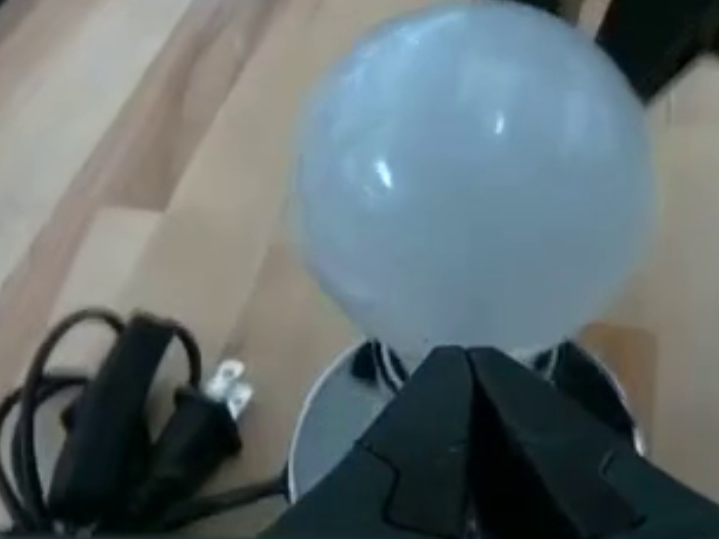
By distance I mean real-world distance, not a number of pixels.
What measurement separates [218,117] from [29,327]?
11.5 cm

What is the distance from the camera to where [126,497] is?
219 millimetres

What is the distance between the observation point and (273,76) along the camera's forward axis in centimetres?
34.0

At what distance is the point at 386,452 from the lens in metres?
0.072

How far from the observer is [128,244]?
0.954 ft

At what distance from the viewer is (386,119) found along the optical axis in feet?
0.388

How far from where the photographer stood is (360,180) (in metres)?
0.120

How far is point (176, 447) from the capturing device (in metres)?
0.227

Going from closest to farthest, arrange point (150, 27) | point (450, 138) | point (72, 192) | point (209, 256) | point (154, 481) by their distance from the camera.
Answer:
point (450, 138)
point (154, 481)
point (209, 256)
point (72, 192)
point (150, 27)

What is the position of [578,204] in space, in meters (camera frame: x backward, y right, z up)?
(-0.121, 0.035, 0.010)

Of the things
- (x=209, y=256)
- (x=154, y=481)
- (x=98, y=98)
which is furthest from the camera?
(x=98, y=98)

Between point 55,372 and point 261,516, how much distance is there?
0.088 meters

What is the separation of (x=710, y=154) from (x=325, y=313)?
15.8cm

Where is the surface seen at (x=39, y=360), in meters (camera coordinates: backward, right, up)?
(-0.257, -0.105, -0.030)

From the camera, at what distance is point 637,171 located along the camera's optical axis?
4.99 inches

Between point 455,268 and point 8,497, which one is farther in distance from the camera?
point 8,497

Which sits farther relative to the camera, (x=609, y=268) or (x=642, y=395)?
(x=642, y=395)

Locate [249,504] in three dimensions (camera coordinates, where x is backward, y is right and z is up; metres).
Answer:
(-0.226, -0.032, -0.068)

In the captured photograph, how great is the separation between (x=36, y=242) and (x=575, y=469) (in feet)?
0.889

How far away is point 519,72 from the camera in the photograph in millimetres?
120

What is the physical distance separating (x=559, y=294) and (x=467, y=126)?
0.106 feet

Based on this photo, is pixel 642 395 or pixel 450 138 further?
pixel 642 395

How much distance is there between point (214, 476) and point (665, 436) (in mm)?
134
